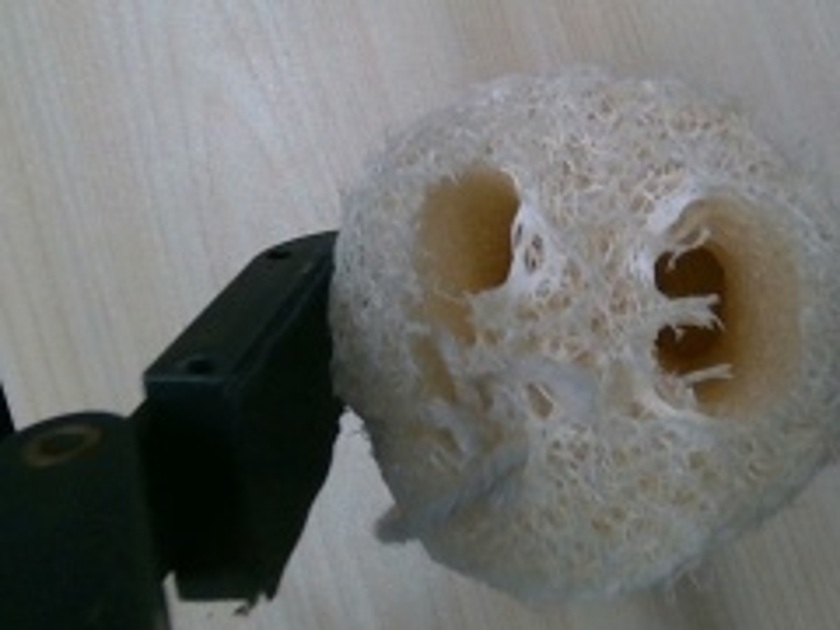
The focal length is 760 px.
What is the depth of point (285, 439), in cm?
7.5
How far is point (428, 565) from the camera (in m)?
0.16
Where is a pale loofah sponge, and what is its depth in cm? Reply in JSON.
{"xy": [603, 278], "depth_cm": 7.4}
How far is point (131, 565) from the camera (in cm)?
5.1
